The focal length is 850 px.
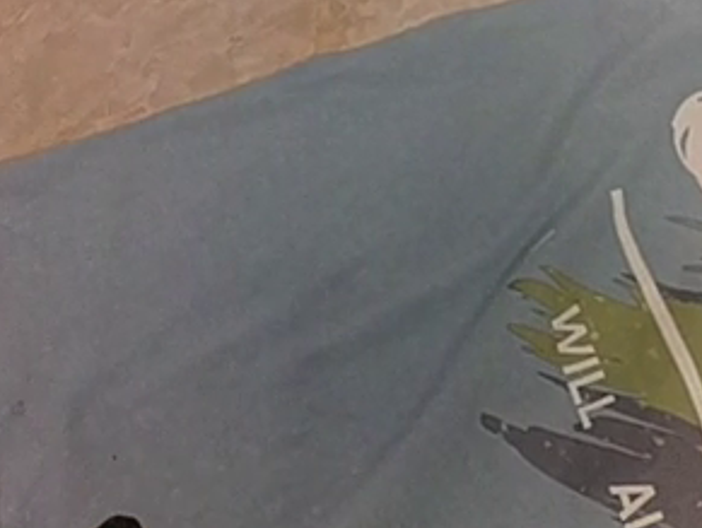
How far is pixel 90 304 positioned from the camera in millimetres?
321

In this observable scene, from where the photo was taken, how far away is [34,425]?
1.002ft

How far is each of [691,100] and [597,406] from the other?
0.12 metres

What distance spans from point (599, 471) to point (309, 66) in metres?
0.20

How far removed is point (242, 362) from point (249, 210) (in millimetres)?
60

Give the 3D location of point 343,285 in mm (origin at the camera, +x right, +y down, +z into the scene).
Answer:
(-3, 8, 299)

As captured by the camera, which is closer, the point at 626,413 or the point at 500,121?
the point at 626,413

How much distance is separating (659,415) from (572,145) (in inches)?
4.12

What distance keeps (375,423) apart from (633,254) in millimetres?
103

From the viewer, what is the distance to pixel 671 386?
25.4 centimetres

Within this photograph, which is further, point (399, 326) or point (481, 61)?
point (481, 61)

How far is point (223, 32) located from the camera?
36.7 cm

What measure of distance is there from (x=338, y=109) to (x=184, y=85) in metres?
0.07

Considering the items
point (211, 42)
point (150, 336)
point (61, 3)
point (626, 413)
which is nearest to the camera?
point (626, 413)

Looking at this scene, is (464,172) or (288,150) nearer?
(464,172)

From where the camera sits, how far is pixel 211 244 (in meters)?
0.32

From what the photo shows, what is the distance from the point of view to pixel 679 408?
0.821 feet

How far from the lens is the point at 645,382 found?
0.842 ft

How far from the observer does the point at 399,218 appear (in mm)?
305

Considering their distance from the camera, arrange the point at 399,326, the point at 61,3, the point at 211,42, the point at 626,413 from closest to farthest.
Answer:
1. the point at 626,413
2. the point at 399,326
3. the point at 211,42
4. the point at 61,3

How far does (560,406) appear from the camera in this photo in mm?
262

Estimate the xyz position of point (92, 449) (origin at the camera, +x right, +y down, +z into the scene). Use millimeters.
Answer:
(-94, 68, 296)

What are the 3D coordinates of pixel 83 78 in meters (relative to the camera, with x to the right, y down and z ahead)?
(-0.126, -0.082, 0.377)
